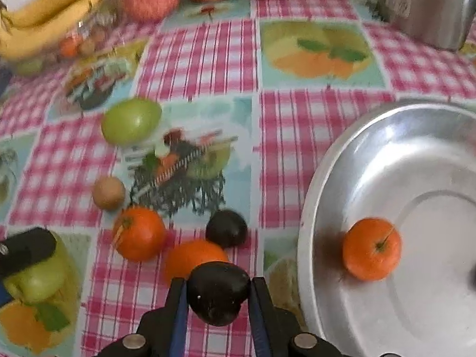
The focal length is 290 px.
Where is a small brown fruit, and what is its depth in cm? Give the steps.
Location: (108, 192)
Edges: (108, 175), (108, 211)
Span in the image = 211 − 175 = 36 px
Real span ≈ 2.7 cm
Distance from the camera = focal length × real span / span in the image = 290 × 2.7 / 36 = 21.8 cm
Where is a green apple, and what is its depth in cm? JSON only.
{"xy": [130, 119], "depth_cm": 22.2}
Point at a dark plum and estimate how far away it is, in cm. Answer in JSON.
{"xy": [217, 293], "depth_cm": 11.5}
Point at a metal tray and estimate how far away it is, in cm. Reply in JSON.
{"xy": [317, 188], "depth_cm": 16.0}
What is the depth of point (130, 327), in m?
0.186
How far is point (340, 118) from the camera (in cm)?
21.4
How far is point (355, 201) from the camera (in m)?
0.180
